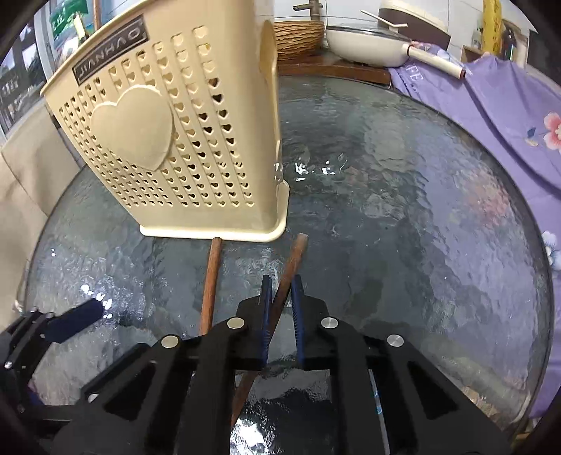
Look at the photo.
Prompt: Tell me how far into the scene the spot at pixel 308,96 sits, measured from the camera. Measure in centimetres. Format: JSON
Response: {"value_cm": 31.7}

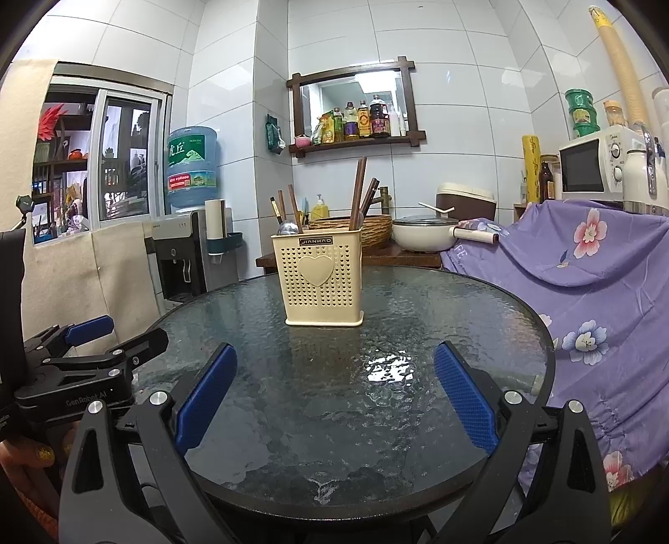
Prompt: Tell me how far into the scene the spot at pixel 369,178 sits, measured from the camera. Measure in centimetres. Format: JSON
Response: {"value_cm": 135.2}

